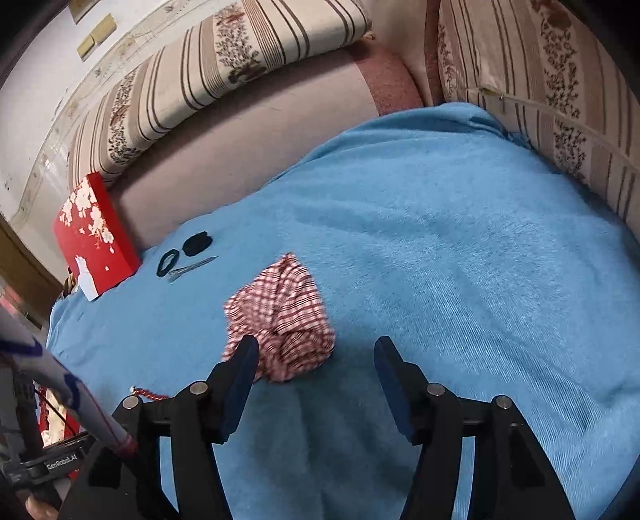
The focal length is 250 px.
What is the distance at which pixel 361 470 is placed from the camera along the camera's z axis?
4.03 inches

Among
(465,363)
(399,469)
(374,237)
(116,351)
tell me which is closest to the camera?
(399,469)

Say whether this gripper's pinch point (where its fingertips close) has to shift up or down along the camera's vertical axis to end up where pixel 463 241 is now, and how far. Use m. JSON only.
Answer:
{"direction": "up", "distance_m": 0.063}

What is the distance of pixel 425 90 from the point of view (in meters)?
0.323

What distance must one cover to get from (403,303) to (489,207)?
125mm

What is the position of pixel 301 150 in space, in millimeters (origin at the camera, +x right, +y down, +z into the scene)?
(-25, -215, 383)

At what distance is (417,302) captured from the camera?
154 millimetres

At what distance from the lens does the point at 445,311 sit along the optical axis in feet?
0.466

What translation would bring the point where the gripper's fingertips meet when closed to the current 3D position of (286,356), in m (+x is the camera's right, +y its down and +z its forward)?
(-0.019, 0.010, 0.009)

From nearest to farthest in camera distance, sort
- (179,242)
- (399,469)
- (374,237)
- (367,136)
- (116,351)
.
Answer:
1. (399,469)
2. (374,237)
3. (116,351)
4. (367,136)
5. (179,242)

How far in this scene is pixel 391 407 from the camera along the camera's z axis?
0.083 meters

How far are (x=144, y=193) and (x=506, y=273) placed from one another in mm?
583

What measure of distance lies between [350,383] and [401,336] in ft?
0.139

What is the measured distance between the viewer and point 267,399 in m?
0.155

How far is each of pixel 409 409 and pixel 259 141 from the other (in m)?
0.427

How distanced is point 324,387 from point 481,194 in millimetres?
216

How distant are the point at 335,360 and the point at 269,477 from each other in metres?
0.093

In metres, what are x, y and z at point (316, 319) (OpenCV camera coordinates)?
(0.000, 0.025, 0.142)

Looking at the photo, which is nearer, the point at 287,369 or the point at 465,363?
the point at 465,363

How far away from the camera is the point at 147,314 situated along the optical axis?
27.8 cm

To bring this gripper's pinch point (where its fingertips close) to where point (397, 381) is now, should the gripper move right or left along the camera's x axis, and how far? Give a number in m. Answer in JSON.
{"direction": "right", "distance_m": 0.029}

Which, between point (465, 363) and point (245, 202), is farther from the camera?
point (245, 202)

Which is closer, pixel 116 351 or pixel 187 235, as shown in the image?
pixel 116 351

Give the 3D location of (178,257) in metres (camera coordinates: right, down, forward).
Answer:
(-0.208, -0.028, 0.330)

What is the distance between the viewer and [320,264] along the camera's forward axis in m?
0.210

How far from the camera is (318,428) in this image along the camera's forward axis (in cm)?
12.9

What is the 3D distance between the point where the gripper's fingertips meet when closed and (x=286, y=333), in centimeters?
2.2
